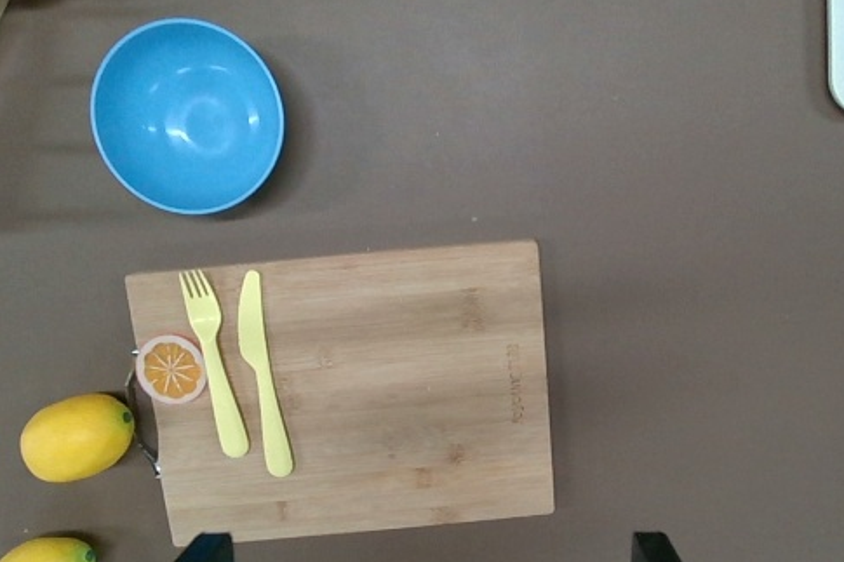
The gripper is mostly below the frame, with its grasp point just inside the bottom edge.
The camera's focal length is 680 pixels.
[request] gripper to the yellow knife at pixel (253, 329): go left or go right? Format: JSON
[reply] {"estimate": "left"}
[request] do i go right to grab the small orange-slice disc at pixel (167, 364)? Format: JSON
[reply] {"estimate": false}
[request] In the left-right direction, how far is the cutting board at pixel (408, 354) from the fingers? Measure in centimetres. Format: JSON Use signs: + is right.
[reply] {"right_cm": -4.7}
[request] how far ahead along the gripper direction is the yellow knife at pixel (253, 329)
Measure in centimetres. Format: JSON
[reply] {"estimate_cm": 37.8}
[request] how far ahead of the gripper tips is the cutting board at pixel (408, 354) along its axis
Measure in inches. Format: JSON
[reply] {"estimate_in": 15.3}
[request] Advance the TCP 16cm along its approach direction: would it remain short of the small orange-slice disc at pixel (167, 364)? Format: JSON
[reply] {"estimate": true}
